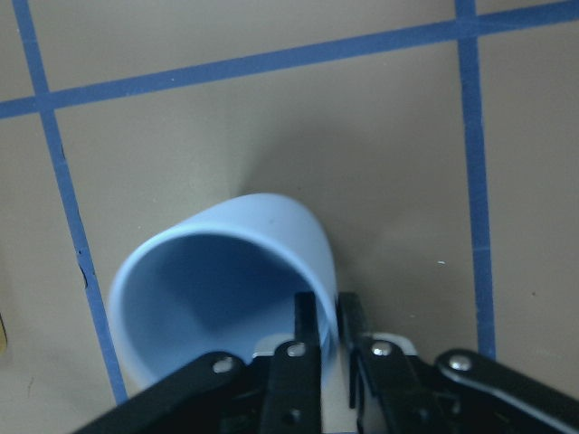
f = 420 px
Before grasping the cup at <212, 284>, does the gripper need to go left? Yes or no? -> yes
